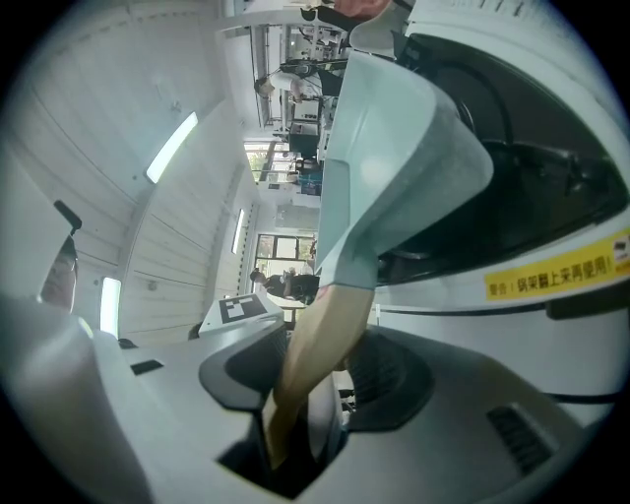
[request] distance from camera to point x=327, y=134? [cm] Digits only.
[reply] 178.0
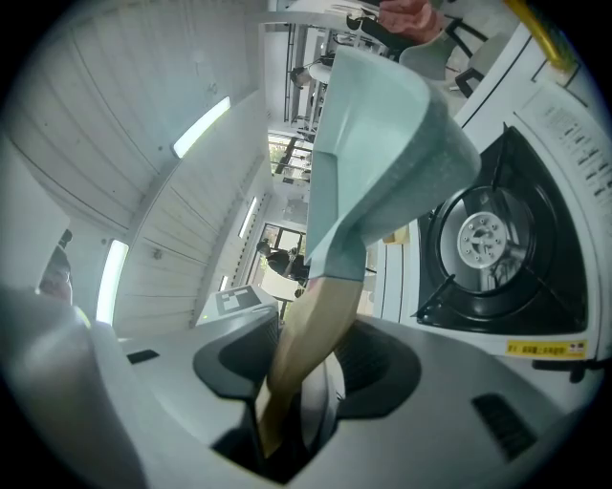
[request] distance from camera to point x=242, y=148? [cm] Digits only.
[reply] 275.1
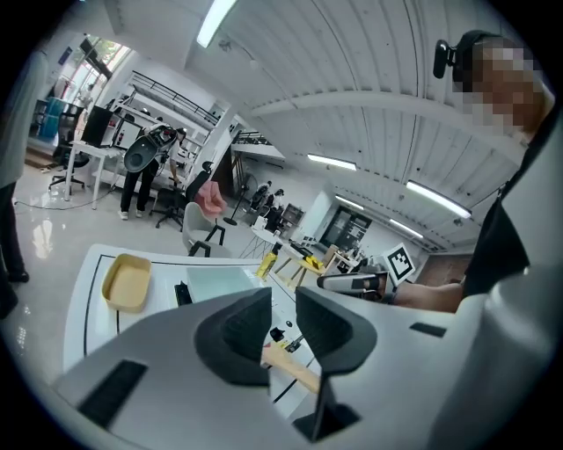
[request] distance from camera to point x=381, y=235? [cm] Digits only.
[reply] 428.3
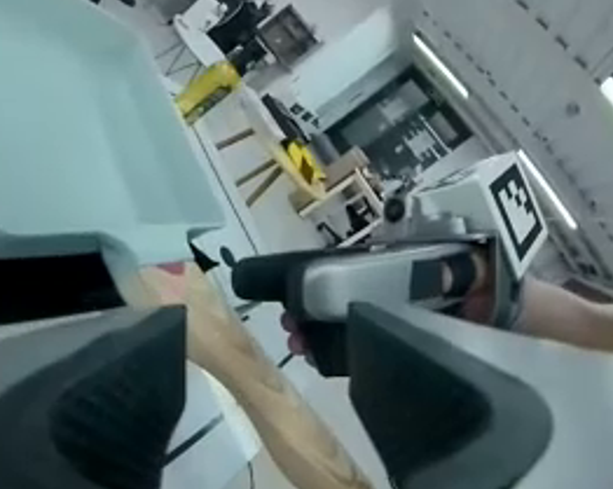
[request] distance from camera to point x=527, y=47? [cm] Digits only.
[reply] 287.2
